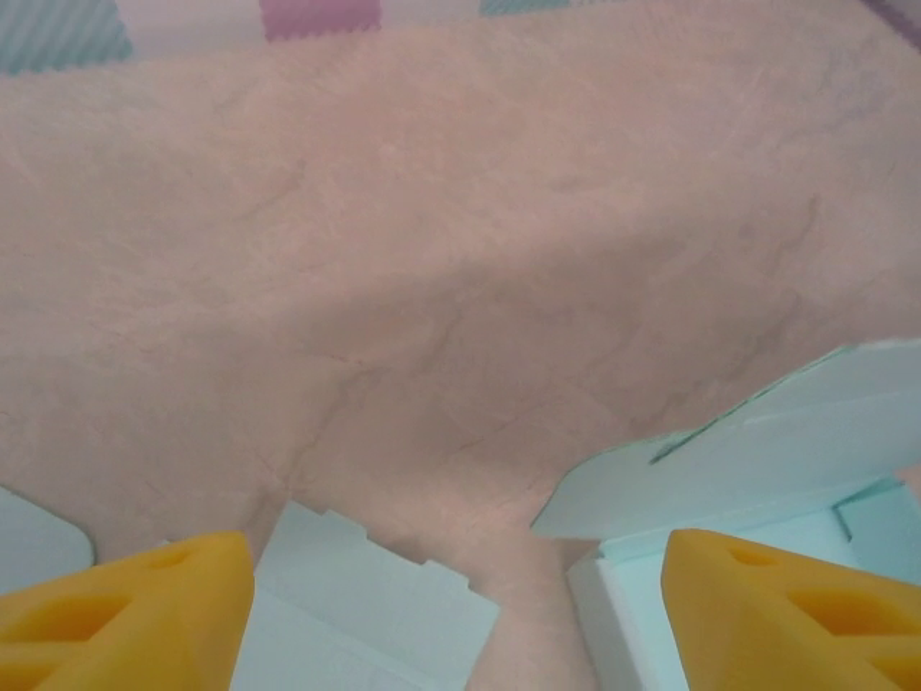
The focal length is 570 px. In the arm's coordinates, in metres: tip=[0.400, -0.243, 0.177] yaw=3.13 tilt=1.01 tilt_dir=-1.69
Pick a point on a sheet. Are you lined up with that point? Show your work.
Sheet: pixel (361, 606)
Going straight down, the gripper lands at: (395, 635)
Gap right in the picture ≈ -0.014 m
Gap up in the picture ≈ 0.010 m
Picture right, in the arm's axes = (cos(yaw), sin(yaw)) = (cos(3.13), sin(3.13)) = (-1.000, 0.012)
Picture up, in the arm's axes = (-sin(yaw), cos(yaw)) = (-0.012, -1.000)
Move = gap right × picture right + gap up × picture up = -0.014 × (-1.000, 0.012) + 0.010 × (-0.012, -1.000) = (0.014, -0.010) m
Goal = tip + move = (0.400, -0.243) + (0.014, -0.010) = (0.414, -0.253) m
Length of the move = √(0.014² + (-0.010)²) = 0.017 m
Lined up (within 0.02 m)? 0.017 < 0.02, so yes
